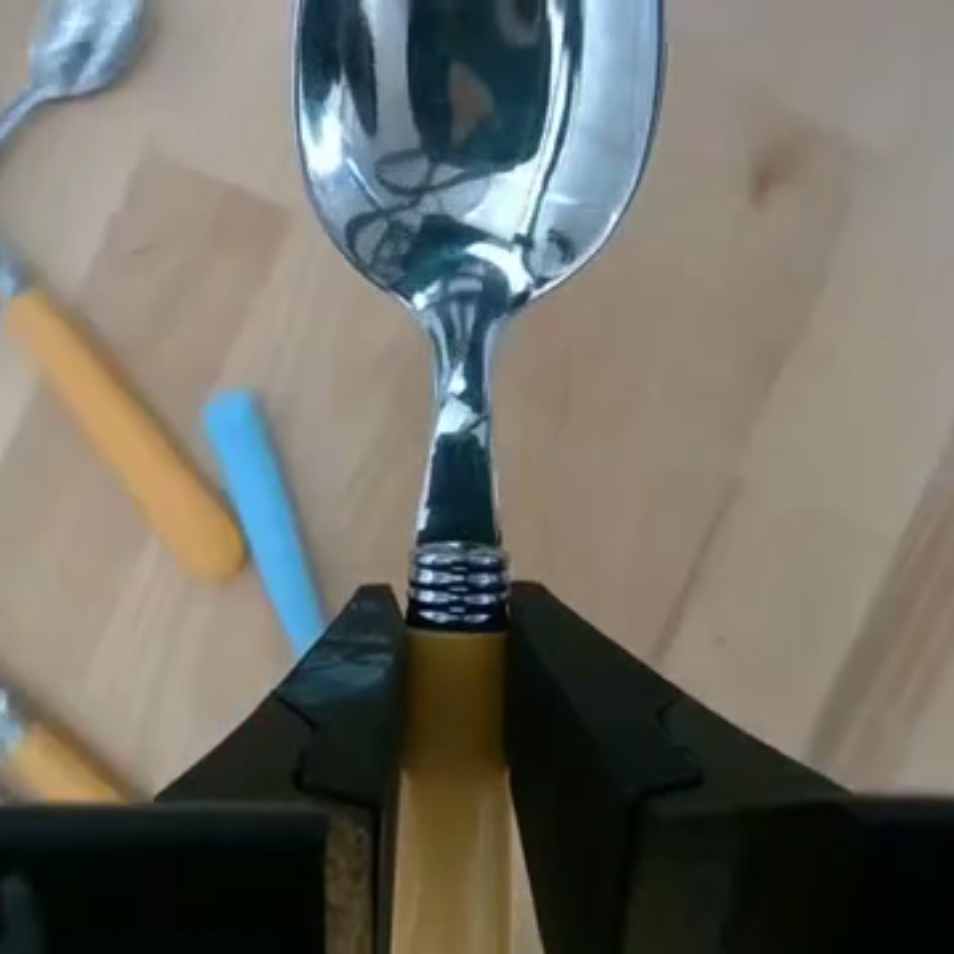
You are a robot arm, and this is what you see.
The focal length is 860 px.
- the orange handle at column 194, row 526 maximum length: 0.098m
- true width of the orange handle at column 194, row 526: 0.018m
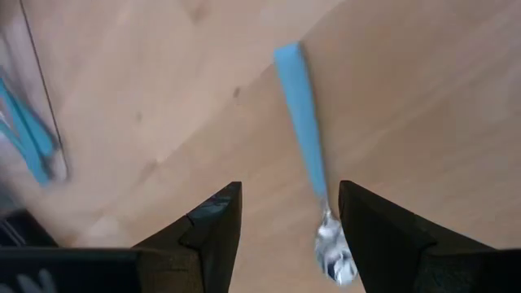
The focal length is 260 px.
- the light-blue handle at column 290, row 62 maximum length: 0.091m
